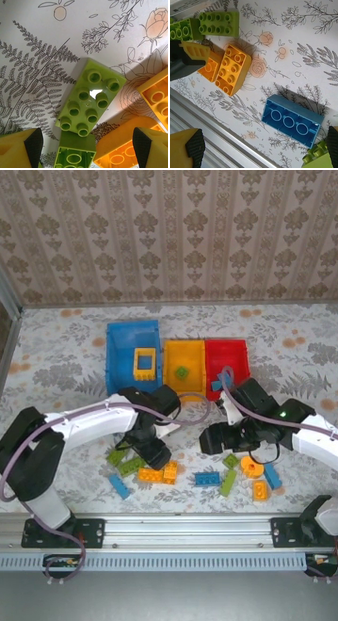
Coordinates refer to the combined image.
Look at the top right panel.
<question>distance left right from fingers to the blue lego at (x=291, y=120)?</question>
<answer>0.031m right</answer>
